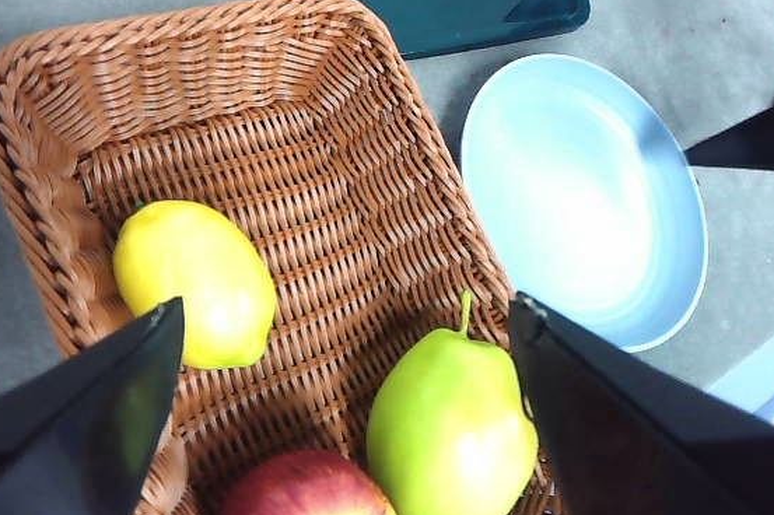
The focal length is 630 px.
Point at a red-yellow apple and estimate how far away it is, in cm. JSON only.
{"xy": [304, 496], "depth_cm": 23.4}
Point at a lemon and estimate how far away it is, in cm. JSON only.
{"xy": [195, 283], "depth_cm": 25.3}
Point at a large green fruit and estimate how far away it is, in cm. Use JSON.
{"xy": [451, 430], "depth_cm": 26.6}
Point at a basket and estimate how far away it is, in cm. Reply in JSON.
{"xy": [18, 130], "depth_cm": 24.7}
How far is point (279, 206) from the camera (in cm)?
33.7
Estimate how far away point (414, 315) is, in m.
0.339
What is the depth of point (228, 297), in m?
0.255
